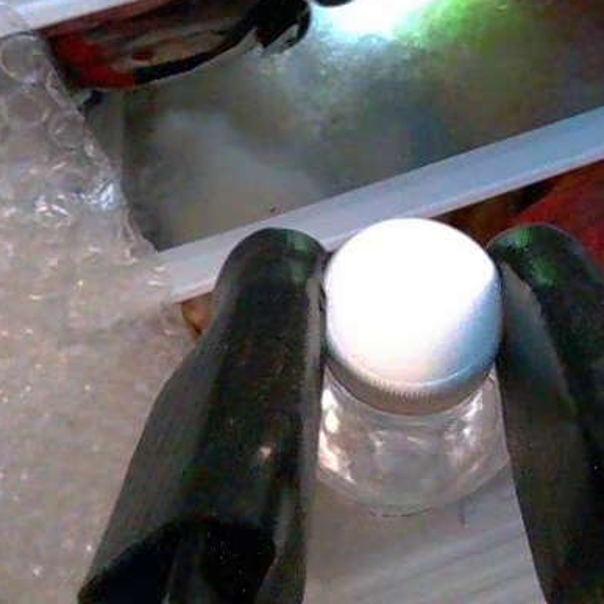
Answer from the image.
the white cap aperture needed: 2.3 cm
